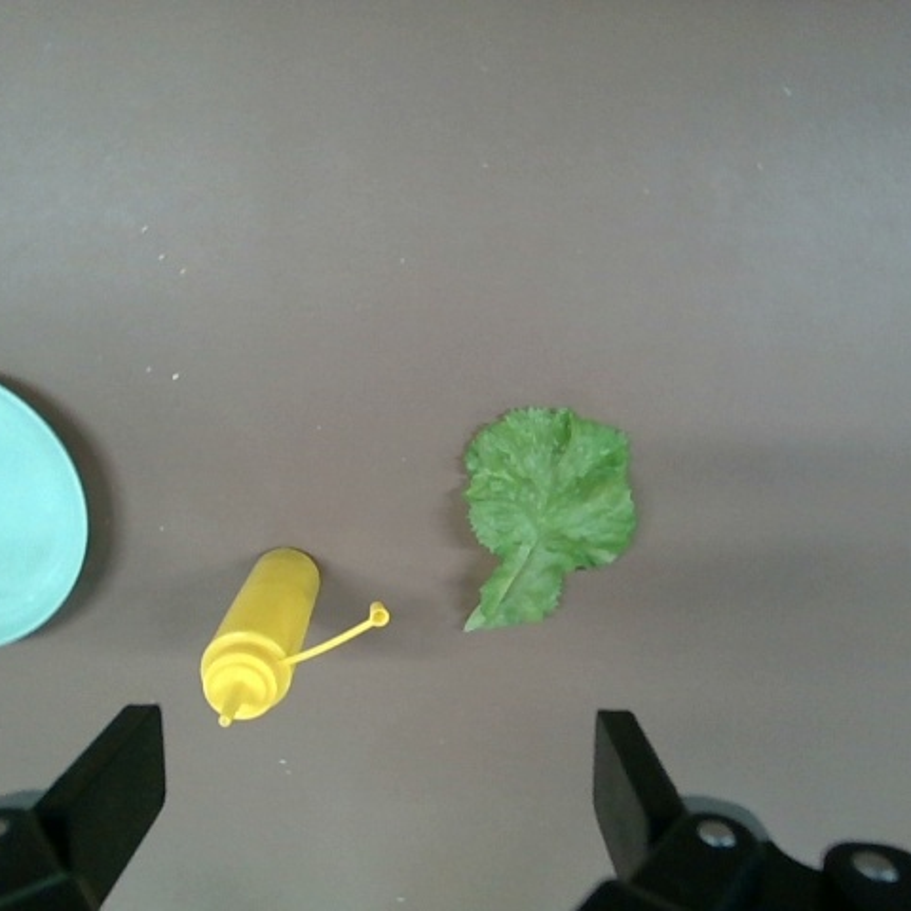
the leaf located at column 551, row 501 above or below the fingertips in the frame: above
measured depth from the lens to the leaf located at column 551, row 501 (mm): 494
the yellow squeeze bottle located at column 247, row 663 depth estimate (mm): 372
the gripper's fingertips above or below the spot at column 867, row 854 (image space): above
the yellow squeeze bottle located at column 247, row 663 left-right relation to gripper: left
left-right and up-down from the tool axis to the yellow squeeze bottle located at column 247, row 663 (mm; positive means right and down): (-83, 68)
